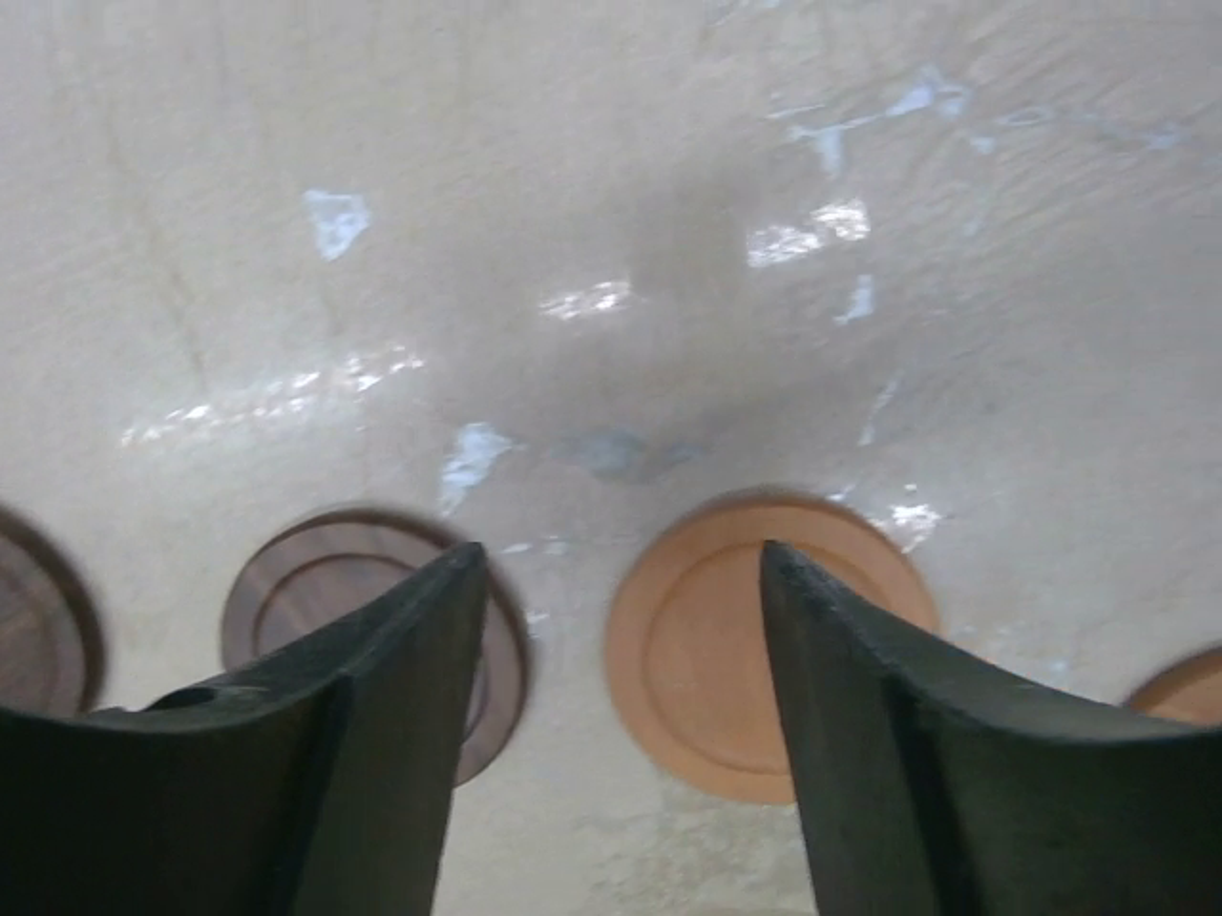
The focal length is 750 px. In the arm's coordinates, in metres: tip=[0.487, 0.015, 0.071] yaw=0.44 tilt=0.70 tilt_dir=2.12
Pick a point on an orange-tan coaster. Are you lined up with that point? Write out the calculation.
Orange-tan coaster: at (690, 676)
Going straight down, the gripper lands at: (639, 500)
Error right in the image ≈ 0.014 m
Error up in the image ≈ -0.050 m
Image right, in the arm's axes = (cos(yaw), sin(yaw)) = (cos(0.44), sin(0.44)) = (0.905, 0.426)
Image up, in the arm's axes = (-sin(yaw), cos(yaw)) = (-0.426, 0.905)
Move = error right × image right + error up × image up = 0.014 × (0.905, 0.426) + (-0.050) × (-0.426, 0.905) = (0.034, -0.039) m
New position = tip + move = (0.487, 0.015) + (0.034, -0.039) = (0.521, -0.024) m
Distance to move = √(0.034² + (-0.039)²) = 0.052 m
Lined up (within 0.02 m)? 0.052 ≥ 0.02, so no
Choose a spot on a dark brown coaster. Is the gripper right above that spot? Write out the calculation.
Dark brown coaster: at (333, 563)
Going straight down, the gripper lands at: (639, 500)
Error right in the image ≈ -0.085 m
Error up in the image ≈ -0.019 m
Image right, in the arm's axes = (cos(yaw), sin(yaw)) = (cos(0.44), sin(0.44)) = (0.905, 0.426)
Image up, in the arm's axes = (-sin(yaw), cos(yaw)) = (-0.426, 0.905)
Move = error right × image right + error up × image up = -0.085 × (0.905, 0.426) + (-0.019) × (-0.426, 0.905) = (-0.069, -0.053) m
New position = tip + move = (0.487, 0.015) + (-0.069, -0.053) = (0.418, -0.038) m
Distance to move = √((-0.069)² + (-0.053)²) = 0.087 m
Lined up (within 0.02 m)? 0.087 ≥ 0.02, so no
